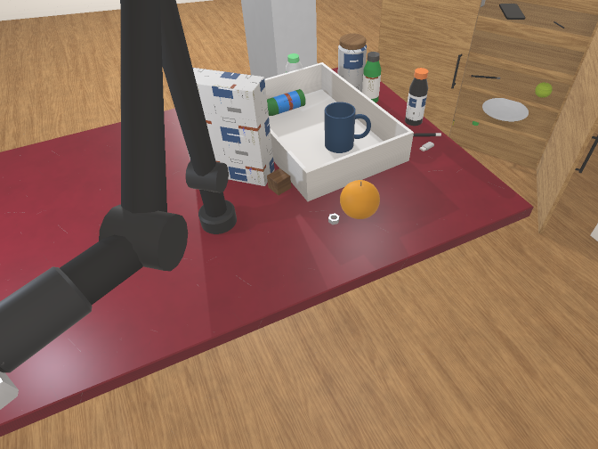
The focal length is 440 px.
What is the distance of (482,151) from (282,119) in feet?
4.906

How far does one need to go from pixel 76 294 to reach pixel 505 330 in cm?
151.1

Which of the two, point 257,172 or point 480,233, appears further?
point 257,172

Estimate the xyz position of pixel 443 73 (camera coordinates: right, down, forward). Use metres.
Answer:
(0.693, -0.722, 2.080)

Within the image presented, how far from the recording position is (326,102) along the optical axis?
1.154m

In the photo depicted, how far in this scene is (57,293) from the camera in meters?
0.347

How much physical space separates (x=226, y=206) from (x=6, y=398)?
1.798 ft

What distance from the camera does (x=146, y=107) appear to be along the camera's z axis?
42.4 cm

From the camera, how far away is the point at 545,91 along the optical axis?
1911 mm

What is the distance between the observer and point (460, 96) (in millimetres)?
2287

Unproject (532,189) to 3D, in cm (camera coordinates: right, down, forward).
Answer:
(109.3, -16.5, 202.0)

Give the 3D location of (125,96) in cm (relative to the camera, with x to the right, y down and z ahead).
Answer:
(-16.7, -12.3, 42.8)

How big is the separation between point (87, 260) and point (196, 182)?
0.409 meters

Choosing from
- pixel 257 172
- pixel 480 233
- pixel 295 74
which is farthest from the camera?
pixel 295 74

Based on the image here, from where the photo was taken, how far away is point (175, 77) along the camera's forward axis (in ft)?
2.038

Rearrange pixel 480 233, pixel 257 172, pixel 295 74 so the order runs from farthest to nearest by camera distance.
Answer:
pixel 295 74, pixel 257 172, pixel 480 233

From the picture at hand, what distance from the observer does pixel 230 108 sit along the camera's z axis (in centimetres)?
81.9

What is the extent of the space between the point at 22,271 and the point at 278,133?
1.969 ft

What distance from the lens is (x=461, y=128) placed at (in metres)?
2.354

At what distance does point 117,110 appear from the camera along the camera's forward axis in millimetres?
2664

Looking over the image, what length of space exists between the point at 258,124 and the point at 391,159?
30.3cm
